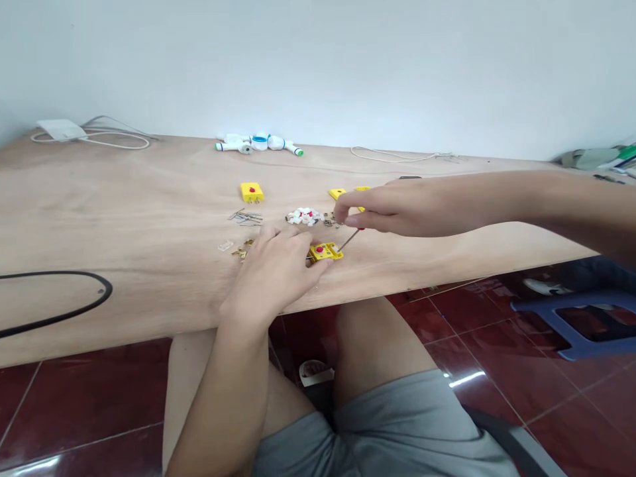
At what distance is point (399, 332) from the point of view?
1.460ft

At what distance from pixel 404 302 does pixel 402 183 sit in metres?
1.039

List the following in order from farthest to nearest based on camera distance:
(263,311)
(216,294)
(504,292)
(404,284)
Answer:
(504,292) → (404,284) → (216,294) → (263,311)

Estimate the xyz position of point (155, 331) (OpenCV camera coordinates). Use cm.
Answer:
(-16.2, 12.2, 20.5)

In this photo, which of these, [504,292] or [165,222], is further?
[504,292]

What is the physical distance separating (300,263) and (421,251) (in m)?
0.246

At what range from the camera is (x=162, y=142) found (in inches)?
18.57

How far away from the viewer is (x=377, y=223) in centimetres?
20.2

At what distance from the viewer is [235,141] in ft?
1.604

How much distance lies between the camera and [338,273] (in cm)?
30.0

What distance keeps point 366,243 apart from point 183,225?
29.3cm

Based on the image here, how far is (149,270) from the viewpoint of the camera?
25.0cm

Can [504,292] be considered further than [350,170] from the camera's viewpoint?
Yes

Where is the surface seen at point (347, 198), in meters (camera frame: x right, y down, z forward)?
(0.030, -0.054, 0.215)

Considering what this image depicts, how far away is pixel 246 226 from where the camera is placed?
328 mm

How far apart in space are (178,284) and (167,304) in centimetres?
3.1

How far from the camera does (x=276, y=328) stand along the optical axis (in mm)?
1123

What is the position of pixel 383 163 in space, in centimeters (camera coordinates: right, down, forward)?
(18.8, -28.3, 60.3)

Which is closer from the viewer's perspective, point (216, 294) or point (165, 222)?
point (216, 294)

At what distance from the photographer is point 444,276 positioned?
33.3cm

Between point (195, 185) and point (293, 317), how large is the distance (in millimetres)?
980

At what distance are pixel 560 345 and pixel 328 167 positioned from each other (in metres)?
1.718

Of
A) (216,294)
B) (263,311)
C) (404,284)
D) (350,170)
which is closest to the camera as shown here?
(263,311)
